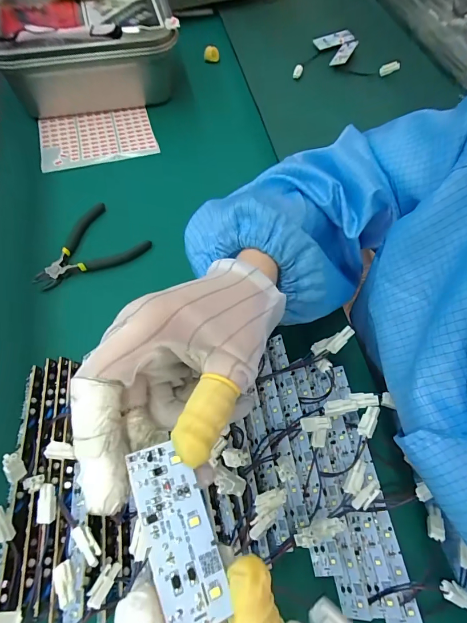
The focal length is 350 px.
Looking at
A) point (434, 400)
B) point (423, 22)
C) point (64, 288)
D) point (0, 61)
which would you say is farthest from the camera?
point (423, 22)

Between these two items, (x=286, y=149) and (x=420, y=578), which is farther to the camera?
(x=286, y=149)

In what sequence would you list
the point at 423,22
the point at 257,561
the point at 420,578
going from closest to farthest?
the point at 257,561 < the point at 420,578 < the point at 423,22

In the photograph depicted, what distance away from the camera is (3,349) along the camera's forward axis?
350mm

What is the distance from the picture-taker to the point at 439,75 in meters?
0.510

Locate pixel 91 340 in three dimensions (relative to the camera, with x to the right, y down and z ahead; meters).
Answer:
(-0.149, 0.032, 0.373)

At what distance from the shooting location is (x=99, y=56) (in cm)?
44.9

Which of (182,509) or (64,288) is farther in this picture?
(64,288)

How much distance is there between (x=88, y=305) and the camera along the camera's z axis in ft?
1.265

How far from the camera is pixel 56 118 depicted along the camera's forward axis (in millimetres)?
520

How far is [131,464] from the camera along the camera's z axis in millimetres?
134

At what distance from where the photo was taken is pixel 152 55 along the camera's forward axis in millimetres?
467

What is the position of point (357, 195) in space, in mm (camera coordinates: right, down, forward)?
(102, -94, 290)

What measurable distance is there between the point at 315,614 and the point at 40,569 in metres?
0.207

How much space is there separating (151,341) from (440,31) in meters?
0.695

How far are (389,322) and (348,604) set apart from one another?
8.07 inches

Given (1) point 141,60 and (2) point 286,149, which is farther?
(2) point 286,149

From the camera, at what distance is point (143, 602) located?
110 millimetres

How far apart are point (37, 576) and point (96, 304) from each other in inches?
9.61

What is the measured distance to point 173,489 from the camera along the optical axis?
0.133 meters

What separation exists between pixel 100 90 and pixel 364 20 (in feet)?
1.439

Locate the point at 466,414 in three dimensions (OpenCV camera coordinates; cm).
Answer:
(13.7, 6.1, 20.0)

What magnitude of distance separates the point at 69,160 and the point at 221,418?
46.4 cm
